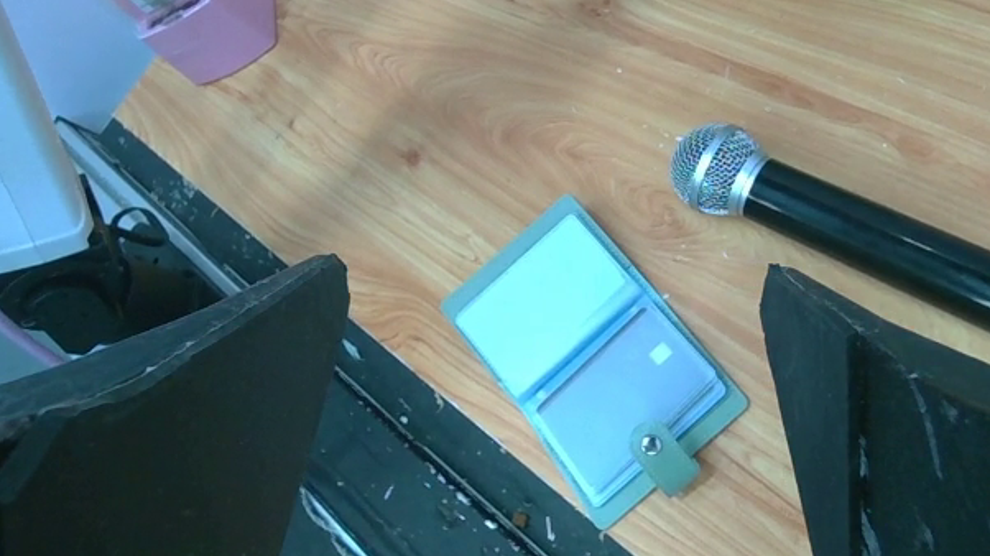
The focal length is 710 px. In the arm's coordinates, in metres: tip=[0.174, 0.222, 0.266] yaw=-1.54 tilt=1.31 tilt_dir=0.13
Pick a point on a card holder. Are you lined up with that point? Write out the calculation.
Card holder: pixel (627, 398)
Where the gripper would land, going straight down: (745, 406)
Gap right in the image ≈ -0.061 m
Gap up in the image ≈ 0.006 m
Image right, in the arm's axes = (cos(yaw), sin(yaw)) = (cos(-1.54), sin(-1.54)) = (0.031, -1.000)
Image up, in the arm's axes = (-sin(yaw), cos(yaw)) = (1.000, 0.031)
Move = gap right * image right + gap up * image up = -0.061 * (0.031, -1.000) + 0.006 * (1.000, 0.031) = (0.004, 0.061) m
Target = tip + move = (0.174, 0.222) + (0.004, 0.061) = (0.178, 0.283) m
Distance to move = sqrt(0.004^2 + 0.061^2) = 0.061 m
Lined up (within 0.02 m)? 0.061 >= 0.02, so no
